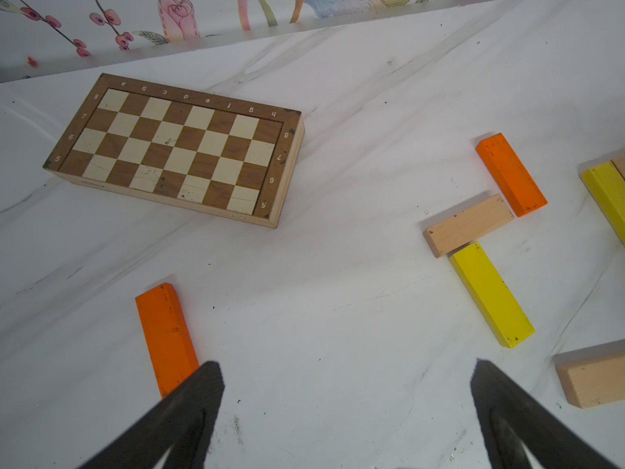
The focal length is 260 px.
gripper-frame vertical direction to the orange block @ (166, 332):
down
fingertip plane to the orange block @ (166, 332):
10.7 cm
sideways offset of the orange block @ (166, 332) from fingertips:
16.1 cm left
